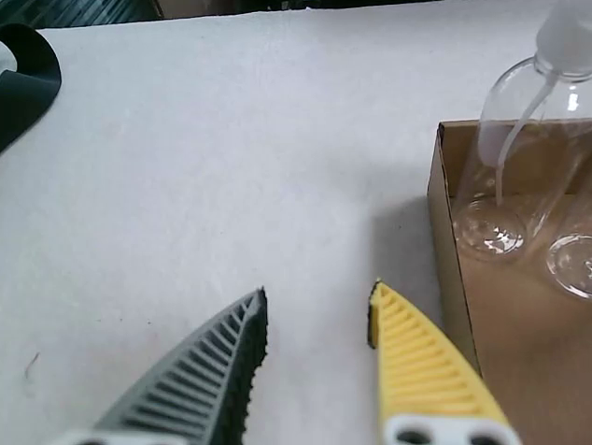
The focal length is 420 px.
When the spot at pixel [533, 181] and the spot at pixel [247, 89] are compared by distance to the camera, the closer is the spot at pixel [533, 181].
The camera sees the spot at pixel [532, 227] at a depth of 20.9 centimeters.
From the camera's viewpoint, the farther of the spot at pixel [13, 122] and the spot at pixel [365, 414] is the spot at pixel [13, 122].
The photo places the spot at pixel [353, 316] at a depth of 22.1 centimeters.
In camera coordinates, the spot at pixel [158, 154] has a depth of 31.7 centimeters.
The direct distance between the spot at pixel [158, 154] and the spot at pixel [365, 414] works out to 23.1 centimeters.
